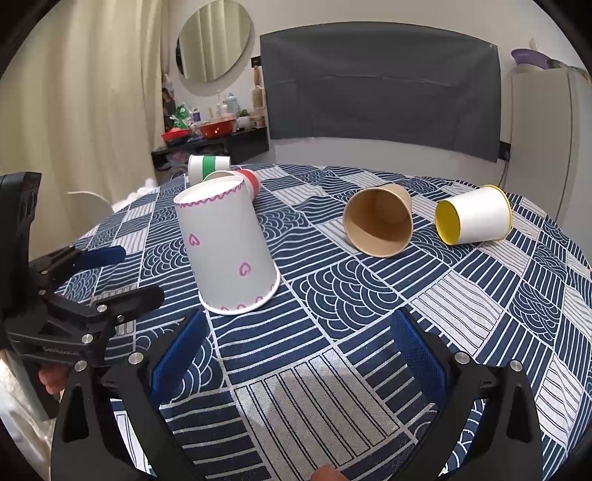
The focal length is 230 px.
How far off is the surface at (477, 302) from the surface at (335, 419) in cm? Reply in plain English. The straight-line distance between the surface at (335, 419) and the surface at (477, 302) is 15.4 centimeters.
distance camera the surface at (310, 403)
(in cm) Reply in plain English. From the lens, the surface at (310, 403) is about 10.7 centimeters away.
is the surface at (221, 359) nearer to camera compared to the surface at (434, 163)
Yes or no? Yes.
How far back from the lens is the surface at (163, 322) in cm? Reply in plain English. The depth at the surface at (163, 322) is 16.1 centimeters.
